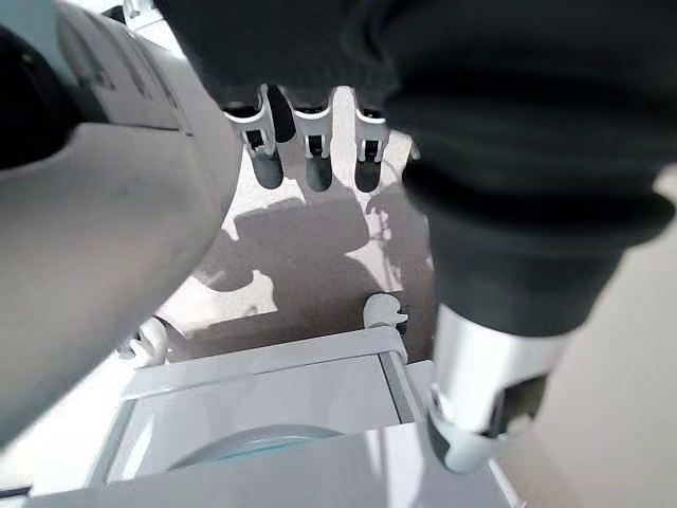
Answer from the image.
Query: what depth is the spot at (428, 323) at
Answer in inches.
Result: 33.7 in
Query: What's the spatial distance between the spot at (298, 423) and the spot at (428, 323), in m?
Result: 0.454 m
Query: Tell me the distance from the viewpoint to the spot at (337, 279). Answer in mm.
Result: 796 mm
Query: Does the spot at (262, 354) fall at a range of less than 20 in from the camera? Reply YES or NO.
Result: NO
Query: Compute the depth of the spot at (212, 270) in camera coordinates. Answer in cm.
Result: 77.5 cm
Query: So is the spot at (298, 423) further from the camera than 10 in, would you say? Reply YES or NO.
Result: YES
